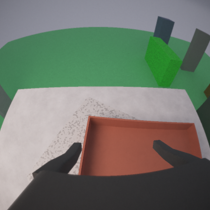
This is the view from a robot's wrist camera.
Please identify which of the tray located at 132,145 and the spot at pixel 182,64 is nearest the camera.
The tray located at 132,145

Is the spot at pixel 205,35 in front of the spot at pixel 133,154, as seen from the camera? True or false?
False

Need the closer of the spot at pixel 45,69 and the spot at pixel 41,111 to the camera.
The spot at pixel 41,111

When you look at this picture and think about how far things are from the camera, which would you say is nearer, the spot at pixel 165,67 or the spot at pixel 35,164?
The spot at pixel 35,164

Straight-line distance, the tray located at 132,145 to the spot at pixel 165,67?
157.8 centimeters

